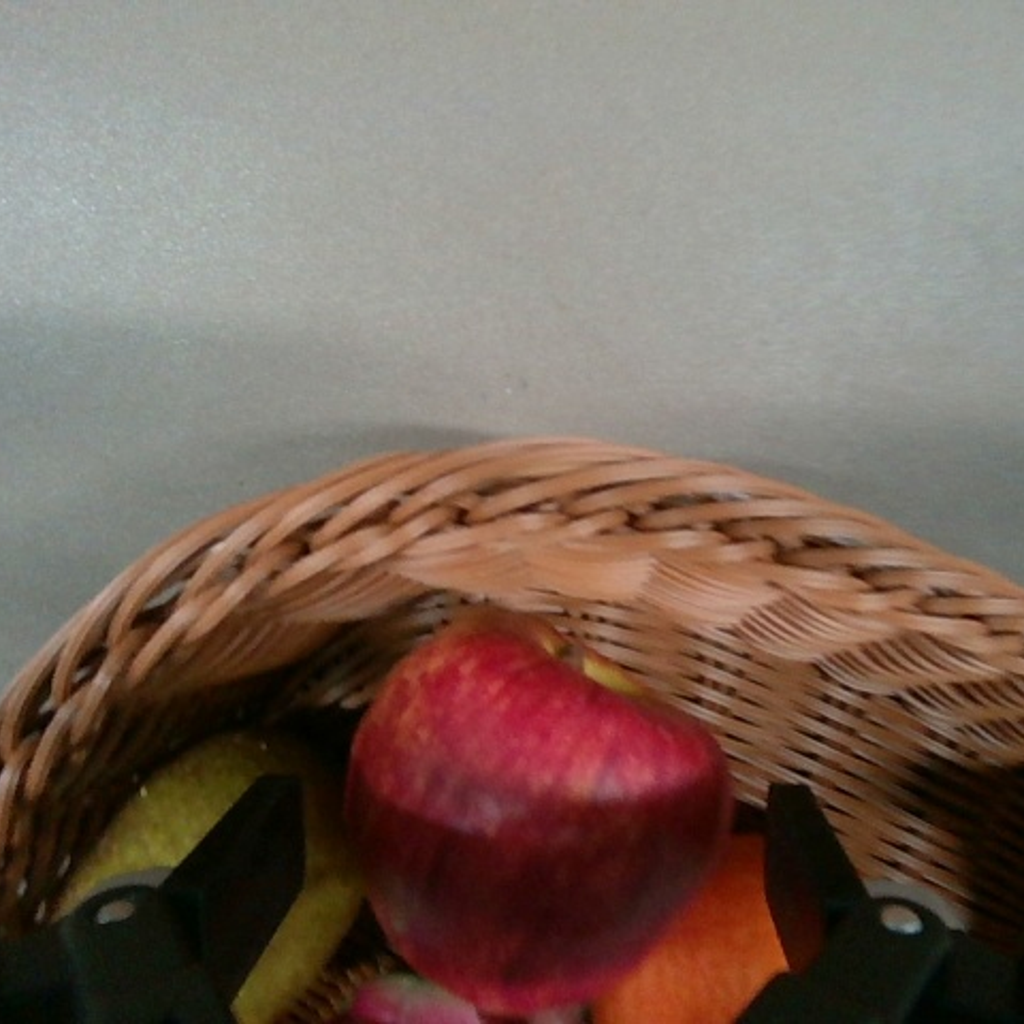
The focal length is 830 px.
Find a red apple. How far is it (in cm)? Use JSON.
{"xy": [534, 809], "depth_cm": 13.4}
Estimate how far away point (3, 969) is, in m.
0.102
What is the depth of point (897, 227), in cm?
19.5
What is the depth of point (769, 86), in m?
0.187
